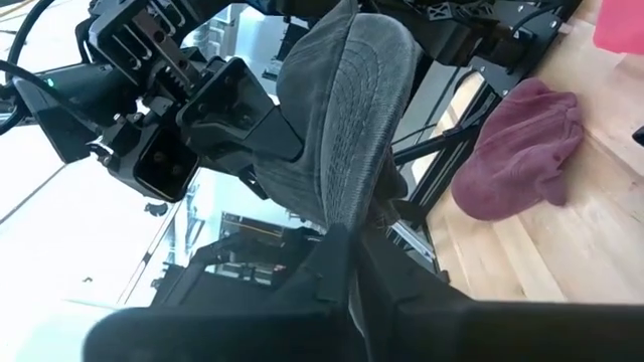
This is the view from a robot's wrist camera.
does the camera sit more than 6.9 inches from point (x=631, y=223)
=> yep
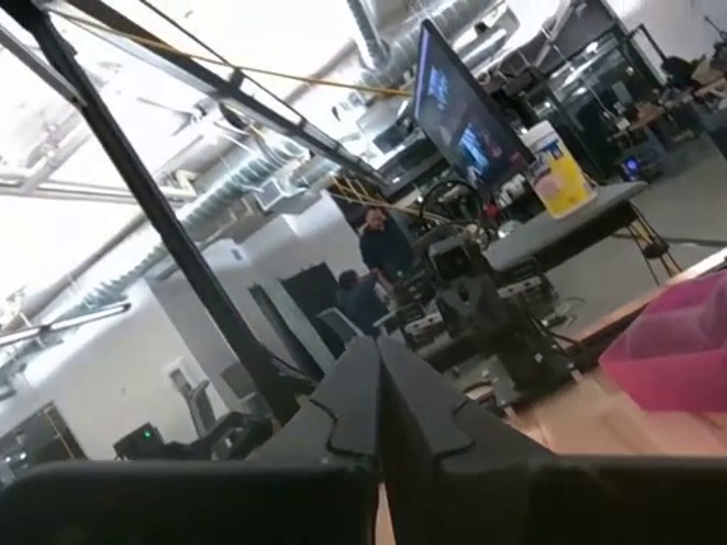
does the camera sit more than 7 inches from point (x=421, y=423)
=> nope
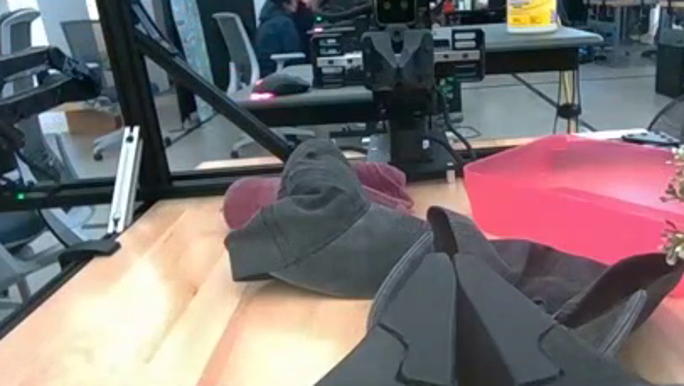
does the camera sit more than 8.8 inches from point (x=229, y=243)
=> yep
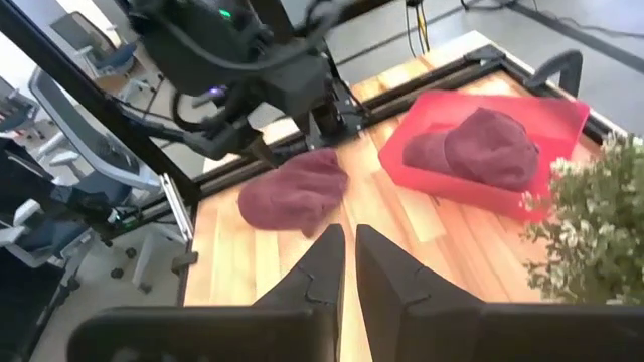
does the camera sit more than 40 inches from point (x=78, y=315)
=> yep
